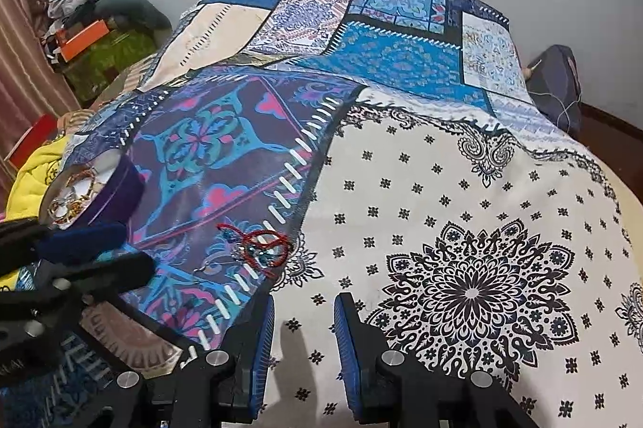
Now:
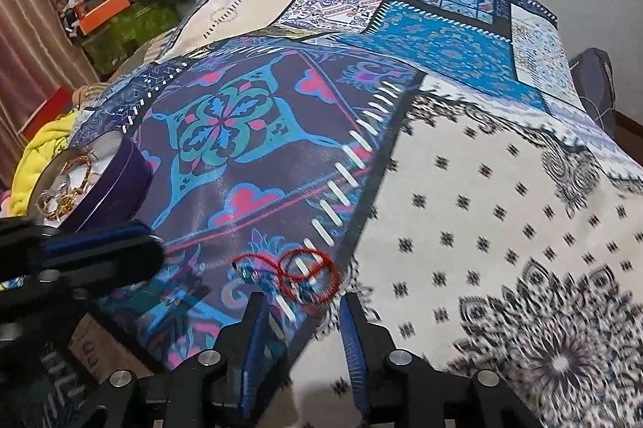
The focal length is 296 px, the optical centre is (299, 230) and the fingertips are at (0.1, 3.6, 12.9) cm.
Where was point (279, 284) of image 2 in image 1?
[245, 255]
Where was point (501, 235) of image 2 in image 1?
[419, 205]
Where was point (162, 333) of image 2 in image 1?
[157, 300]
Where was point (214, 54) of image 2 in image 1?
[191, 83]
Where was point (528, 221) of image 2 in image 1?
[444, 193]
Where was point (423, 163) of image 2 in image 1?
[352, 157]
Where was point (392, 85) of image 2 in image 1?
[333, 100]
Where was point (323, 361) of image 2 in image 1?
[280, 307]
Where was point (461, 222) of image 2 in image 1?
[384, 199]
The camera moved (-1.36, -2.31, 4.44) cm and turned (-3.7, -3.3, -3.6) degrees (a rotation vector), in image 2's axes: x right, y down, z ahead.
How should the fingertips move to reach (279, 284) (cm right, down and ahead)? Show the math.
In image 1: (245, 255)
Lens distortion: small
Without the rotation = (245, 255) rotated by (3.7, 3.3, 3.6) degrees = (262, 233)
Disparity in y = 233 − 284 = -51 px
Pixels from centre = 233 − 230 = 3 px
Depth = (focal length × move down − pixels from centre × move ahead) / disparity = (296 × (-2.31) − 3 × 4.44) / (-51) = (-683.76 − 13.32) / (-51) = -697.08 / (-51) = 13.7 cm
Right of the camera = (x − centre x) × depth / focal length = (279 − 299) × 13.7 / 296 = -0.9 cm
Down from the camera = (y − centre y) × depth / focal length = (284 − 230) × 13.7 / 296 = 2.5 cm
Offset = (right, down, depth) − fingertips = (-0.9, 2.5, 13.7) − (0.1, 3.6, 12.9) = (-1.0, -1.1, 0.8) cm
Between the fingers? maybe
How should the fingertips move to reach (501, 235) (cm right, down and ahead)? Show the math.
In image 1: (419, 205)
Lens distortion: too large to triangulate
Depth by eye ≈ 11.7 cm
Right of the camera ≈ 9.6 cm
Down from the camera ≈ 0.3 cm
Offset = (right, down, depth) − fingertips = (9.6, 0.3, 11.7) − (0.1, 3.6, 12.9) = (9.5, -3.3, -1.2) cm
Between the fingers? no
